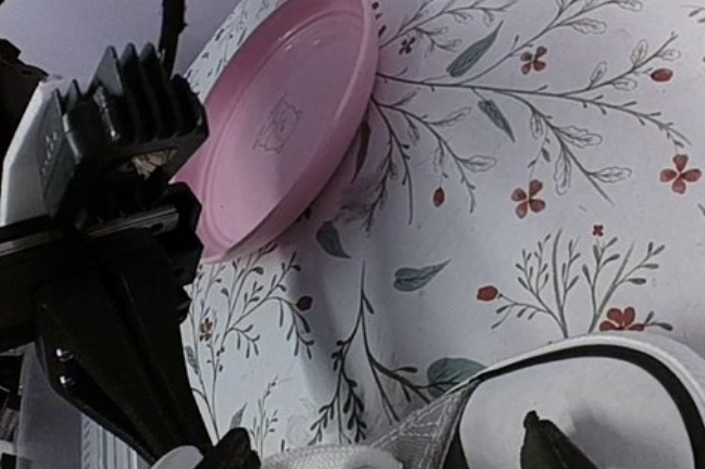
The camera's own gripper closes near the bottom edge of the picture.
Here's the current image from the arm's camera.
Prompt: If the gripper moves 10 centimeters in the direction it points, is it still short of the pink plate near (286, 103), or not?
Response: yes

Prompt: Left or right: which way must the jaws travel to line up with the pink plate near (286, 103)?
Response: From the hand's current position, the pink plate near (286, 103) is to the left.

